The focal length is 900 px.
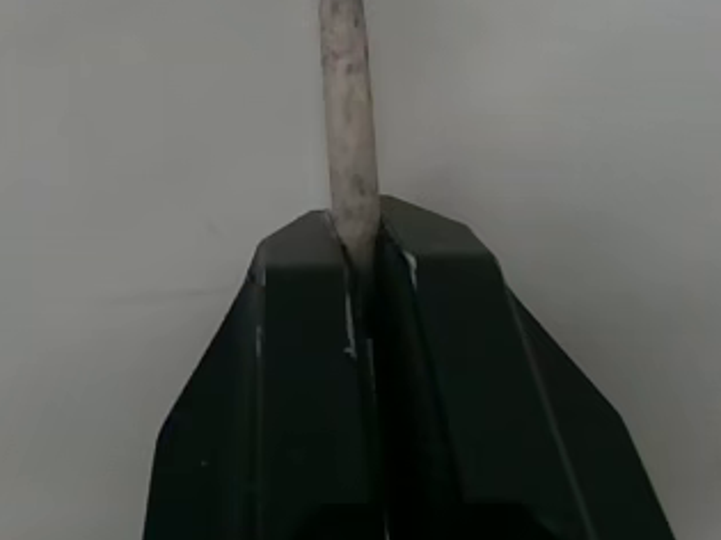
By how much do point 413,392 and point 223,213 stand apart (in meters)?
0.04

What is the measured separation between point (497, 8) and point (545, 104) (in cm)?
1.3

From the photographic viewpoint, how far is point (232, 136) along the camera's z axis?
0.10m

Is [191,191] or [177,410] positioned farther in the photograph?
[191,191]

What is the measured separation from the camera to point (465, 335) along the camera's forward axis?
2.81 inches

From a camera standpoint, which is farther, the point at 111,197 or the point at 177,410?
the point at 111,197

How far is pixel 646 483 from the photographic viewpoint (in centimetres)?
6.8

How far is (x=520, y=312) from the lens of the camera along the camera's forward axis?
78mm

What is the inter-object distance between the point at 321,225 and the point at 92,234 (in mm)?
27

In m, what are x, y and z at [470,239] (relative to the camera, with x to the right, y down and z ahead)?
(0.010, -0.003, 0.082)

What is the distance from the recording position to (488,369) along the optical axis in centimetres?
6.9

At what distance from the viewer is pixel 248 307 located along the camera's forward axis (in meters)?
0.08

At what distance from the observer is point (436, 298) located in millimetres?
74

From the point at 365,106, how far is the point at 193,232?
0.02 metres

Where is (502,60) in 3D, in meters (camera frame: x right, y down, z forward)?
(0.016, -0.024, 0.102)

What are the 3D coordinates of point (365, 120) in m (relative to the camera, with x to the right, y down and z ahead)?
(0.000, -0.016, 0.094)

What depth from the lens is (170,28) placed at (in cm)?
10.0

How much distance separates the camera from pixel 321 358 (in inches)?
2.72
